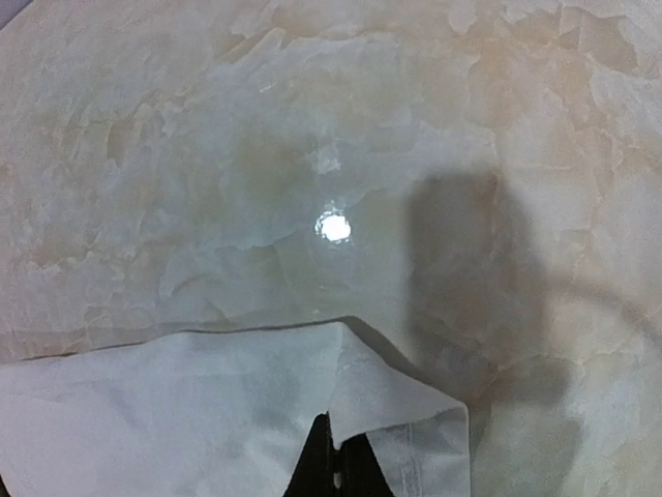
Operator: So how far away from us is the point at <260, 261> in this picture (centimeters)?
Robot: 11.5 centimeters
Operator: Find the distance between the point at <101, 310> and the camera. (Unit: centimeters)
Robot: 12.9 centimeters
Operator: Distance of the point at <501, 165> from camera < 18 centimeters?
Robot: yes
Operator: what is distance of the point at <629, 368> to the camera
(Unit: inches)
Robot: 3.7 inches
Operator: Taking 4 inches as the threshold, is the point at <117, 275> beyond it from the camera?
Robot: yes
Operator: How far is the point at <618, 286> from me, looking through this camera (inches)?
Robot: 3.7 inches
